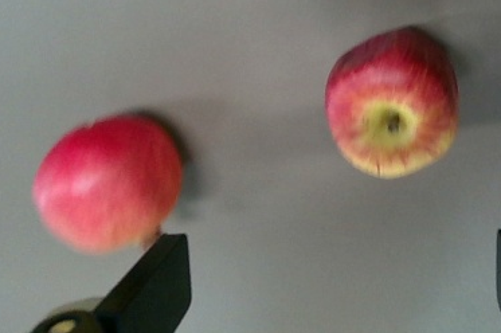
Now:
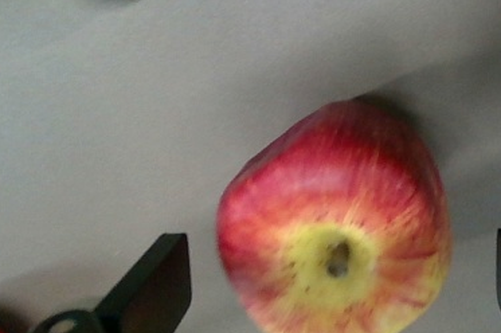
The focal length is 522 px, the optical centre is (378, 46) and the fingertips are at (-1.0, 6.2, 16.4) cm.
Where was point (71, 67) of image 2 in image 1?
out of view
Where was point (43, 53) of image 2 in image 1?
out of view
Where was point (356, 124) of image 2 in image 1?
[416, 50]
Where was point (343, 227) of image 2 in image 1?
[400, 106]
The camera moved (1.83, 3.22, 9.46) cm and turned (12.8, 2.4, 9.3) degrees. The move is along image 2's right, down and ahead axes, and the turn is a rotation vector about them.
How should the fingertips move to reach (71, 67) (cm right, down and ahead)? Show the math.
Match in image 1: out of view, so can't triangulate
Estimated depth ≈ 19.5 cm
Right of the camera = (x − centre x) × depth / focal length = (71 − 378) × 19.5 / 522 = -11.5 cm
Down from the camera = (y − centre y) × depth / focal length = (67 − 46) × 19.5 / 522 = 0.8 cm
From the fingertips = (right, down, depth) − fingertips = (-11.5, 0.8, 19.5) − (-1.0, 6.2, 16.4) = (-10.5, -5.4, 3.1) cm
Would closing now pinch that exact spot? no
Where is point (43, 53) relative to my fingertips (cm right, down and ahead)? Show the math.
Match in image 1: out of view, so can't triangulate
Estimated depth ≈ 19.5 cm
Right of the camera ≈ -12.7 cm
Down from the camera ≈ 0.3 cm
From the fingertips = (right, down, depth) − fingertips = (-12.7, 0.3, 19.5) − (-1.0, 6.2, 16.4) = (-11.7, -5.9, 3.1) cm
Would closing now pinch that exact spot? no
